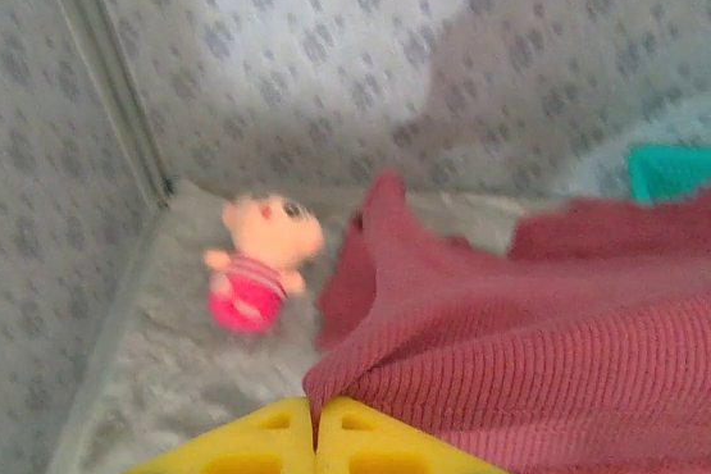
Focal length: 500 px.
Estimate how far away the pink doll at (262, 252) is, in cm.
58.5
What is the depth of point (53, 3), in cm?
52.0
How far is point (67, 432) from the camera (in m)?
0.560
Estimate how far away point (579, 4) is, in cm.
50.5
